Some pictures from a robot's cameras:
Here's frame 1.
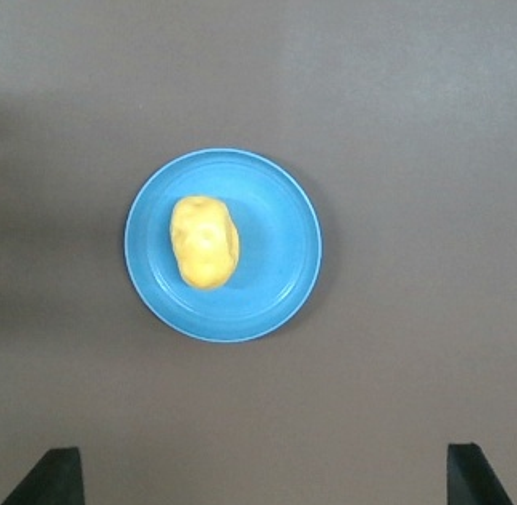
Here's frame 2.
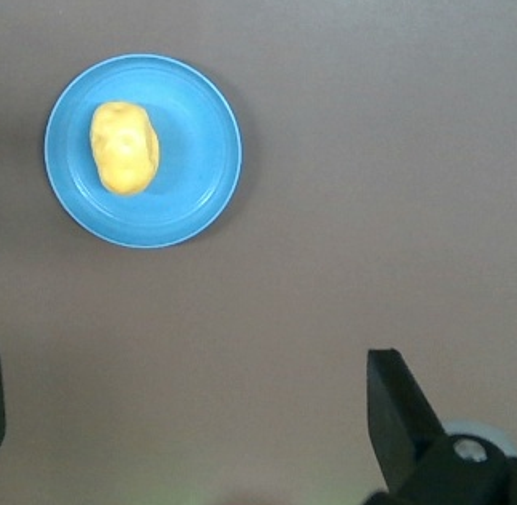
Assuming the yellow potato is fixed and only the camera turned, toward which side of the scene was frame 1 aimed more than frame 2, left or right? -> left
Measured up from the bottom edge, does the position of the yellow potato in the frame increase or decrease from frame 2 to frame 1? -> decrease
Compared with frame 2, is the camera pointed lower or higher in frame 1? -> higher
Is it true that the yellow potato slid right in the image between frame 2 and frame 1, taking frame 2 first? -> yes
